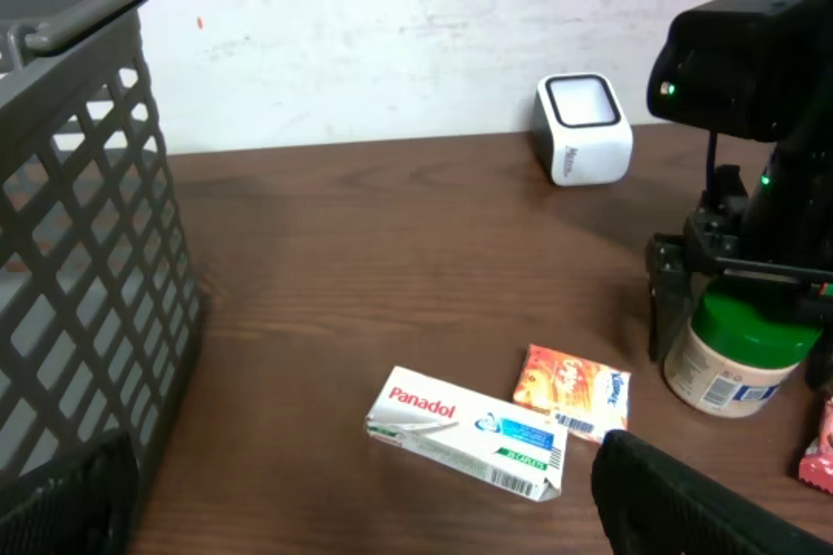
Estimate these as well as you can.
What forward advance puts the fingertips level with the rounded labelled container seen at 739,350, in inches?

~7.4 in

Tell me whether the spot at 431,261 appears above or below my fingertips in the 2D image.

above

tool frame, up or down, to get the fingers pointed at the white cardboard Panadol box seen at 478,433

down

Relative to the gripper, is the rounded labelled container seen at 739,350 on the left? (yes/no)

no

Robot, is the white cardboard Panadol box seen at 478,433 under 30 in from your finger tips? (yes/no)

yes

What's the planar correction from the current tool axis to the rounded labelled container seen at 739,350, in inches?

9.2 in right and 4.1 in down

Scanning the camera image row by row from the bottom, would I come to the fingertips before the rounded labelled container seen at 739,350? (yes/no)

yes

